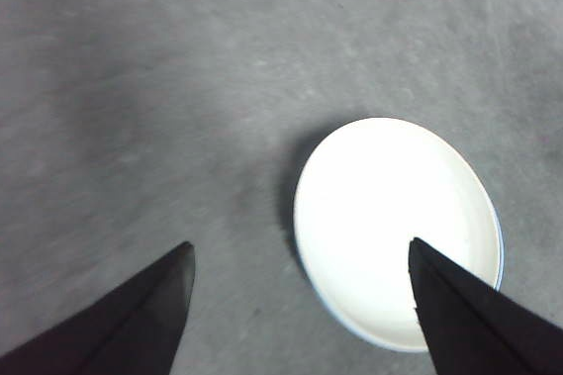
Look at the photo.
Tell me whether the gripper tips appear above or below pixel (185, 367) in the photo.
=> above
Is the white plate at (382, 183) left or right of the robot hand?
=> right
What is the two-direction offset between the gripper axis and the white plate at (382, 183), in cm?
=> 7.6 cm to the right / 11.7 cm down
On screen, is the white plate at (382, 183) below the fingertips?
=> no
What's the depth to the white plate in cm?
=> about 43.6 cm
